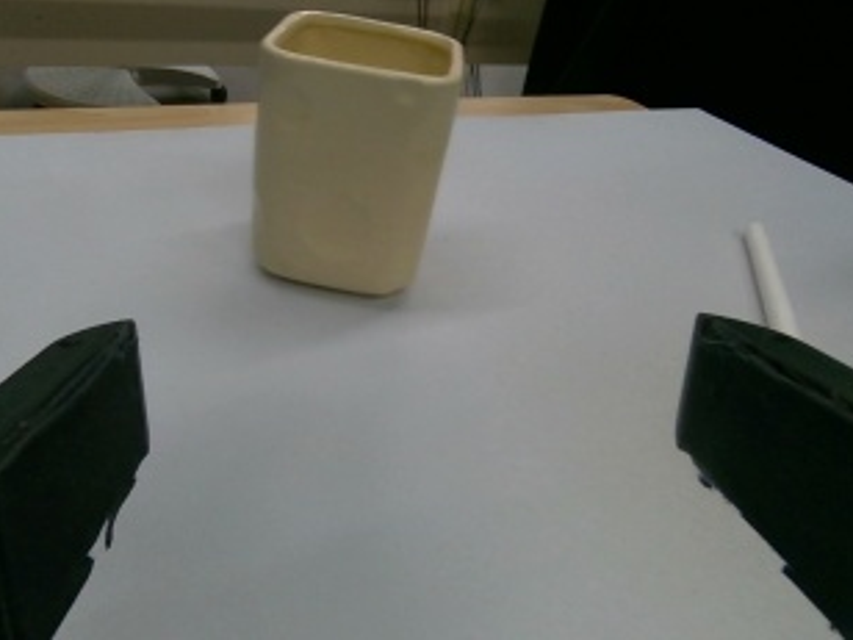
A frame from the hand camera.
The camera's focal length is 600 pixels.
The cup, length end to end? approximately 13.1 centimetres
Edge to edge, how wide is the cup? approximately 7.9 centimetres
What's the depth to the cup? approximately 23.0 centimetres
